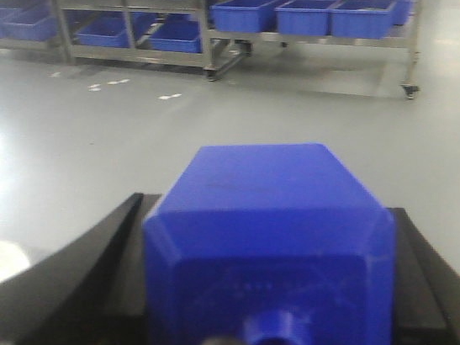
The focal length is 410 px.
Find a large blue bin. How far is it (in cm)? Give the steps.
Location: (270, 246)
Endpoints: (145, 252), (393, 252)
Size in the image = 393 - 145 = 248 px
Real size ~ 4.4 cm
Depth = focal length * real size / size in the image = 410 * 4.4 / 248 = 7.3 cm
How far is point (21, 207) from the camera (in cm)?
186.3
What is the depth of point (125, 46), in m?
3.346
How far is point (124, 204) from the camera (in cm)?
11.1
